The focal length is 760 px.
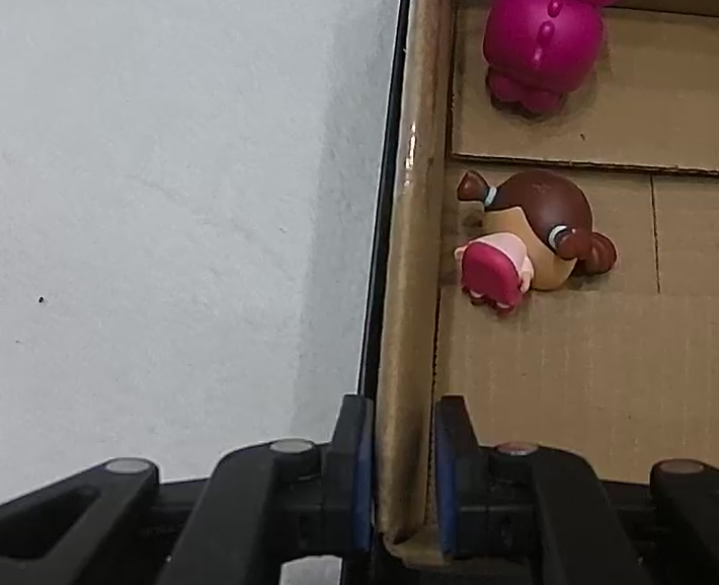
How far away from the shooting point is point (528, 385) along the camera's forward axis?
20.2 cm

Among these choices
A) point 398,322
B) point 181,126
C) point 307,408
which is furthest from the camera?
point 181,126

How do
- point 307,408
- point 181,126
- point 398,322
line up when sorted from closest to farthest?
point 398,322, point 307,408, point 181,126

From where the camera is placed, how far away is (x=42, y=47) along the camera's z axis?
27.5 centimetres

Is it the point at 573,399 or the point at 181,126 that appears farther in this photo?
the point at 181,126

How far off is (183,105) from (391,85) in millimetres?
74

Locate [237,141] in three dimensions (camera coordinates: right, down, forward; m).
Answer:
(-0.041, -0.050, 0.249)

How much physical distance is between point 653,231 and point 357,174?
9.4 cm

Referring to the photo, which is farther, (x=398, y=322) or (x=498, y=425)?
(x=498, y=425)

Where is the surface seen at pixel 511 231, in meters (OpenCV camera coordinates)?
(0.040, -0.016, 0.197)

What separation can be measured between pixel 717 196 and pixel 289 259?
136 millimetres

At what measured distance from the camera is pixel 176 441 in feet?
0.72

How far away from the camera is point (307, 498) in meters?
0.10

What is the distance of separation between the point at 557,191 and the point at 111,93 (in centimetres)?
16.5

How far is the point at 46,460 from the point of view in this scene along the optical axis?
22.1 centimetres

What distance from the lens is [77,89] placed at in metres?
0.27

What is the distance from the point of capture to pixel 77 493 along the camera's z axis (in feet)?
0.28

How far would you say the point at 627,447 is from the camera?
0.19m

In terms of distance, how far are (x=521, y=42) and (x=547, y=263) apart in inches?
2.45

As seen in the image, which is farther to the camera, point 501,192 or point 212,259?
point 212,259

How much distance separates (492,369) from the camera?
20.4 centimetres

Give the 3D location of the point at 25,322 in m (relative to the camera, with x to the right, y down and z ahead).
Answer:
(-0.112, 0.011, 0.236)

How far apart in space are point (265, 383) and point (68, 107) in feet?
0.43
